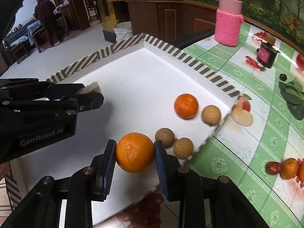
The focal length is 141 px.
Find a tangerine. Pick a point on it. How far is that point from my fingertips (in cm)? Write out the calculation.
Where the fingertips would meet: pixel (134, 146), depth ≈ 12.9 cm
Tangerine: pixel (186, 106), depth ≈ 16.7 cm
Forward = object depth − fingertip depth = 16.7 − 12.9 = 3.8 cm
Right of the fingertips ≈ 6.4 cm
Down from the fingertips ≈ -3.9 cm
Total distance = √(forward² + right² + down²) = √(3.8² + 6.4² + (-3.9)²) = 8.4 cm
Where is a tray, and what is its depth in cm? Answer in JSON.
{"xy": [185, 56], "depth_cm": 21.8}
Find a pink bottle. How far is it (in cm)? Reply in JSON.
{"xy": [228, 26], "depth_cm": 26.6}
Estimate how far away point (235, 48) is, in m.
0.304
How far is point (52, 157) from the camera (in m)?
0.164
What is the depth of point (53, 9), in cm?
210.5
